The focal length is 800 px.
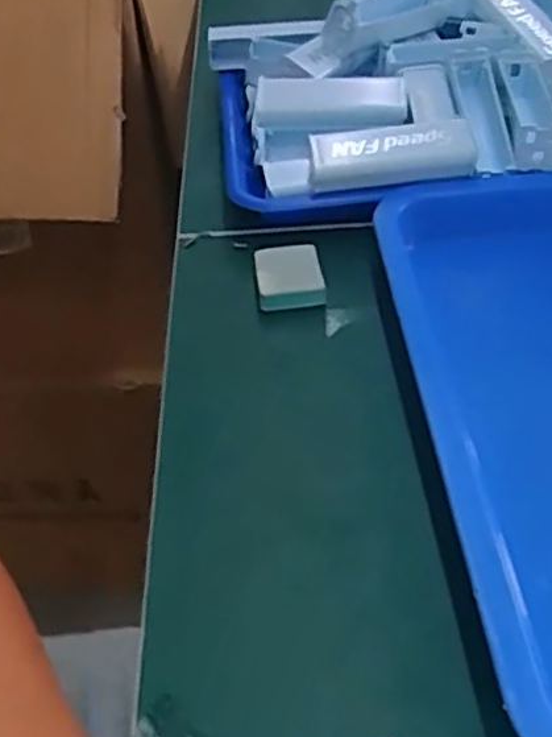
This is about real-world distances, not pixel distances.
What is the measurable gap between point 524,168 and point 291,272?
169 mm

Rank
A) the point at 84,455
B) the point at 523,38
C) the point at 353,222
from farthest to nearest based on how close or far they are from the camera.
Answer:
the point at 84,455 > the point at 523,38 > the point at 353,222

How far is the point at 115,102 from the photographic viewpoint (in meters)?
0.573

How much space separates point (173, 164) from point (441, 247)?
0.290m

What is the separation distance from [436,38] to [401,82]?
0.266 feet

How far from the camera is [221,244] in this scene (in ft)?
1.680

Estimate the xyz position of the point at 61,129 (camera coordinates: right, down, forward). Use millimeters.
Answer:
(-158, -176, 573)

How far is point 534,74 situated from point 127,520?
74.0 cm

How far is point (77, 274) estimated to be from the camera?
2.435 ft

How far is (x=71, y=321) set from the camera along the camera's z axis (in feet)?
2.582

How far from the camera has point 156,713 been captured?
0.314 metres

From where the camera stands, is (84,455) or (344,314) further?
(84,455)

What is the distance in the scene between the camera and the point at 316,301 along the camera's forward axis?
46.2 cm

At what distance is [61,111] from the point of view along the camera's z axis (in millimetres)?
571

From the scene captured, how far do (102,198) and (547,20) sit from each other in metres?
0.362

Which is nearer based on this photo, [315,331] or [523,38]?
[315,331]

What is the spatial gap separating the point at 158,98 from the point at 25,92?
120mm

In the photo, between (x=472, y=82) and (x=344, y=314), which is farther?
(x=472, y=82)

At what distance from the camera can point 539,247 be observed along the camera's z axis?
0.489 m

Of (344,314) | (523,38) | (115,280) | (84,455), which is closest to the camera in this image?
(344,314)

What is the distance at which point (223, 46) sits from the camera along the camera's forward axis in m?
0.624

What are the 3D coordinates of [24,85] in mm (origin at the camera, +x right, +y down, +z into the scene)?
(-187, -210, 574)

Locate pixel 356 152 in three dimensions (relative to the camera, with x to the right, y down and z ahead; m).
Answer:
(0.051, -0.136, 0.489)
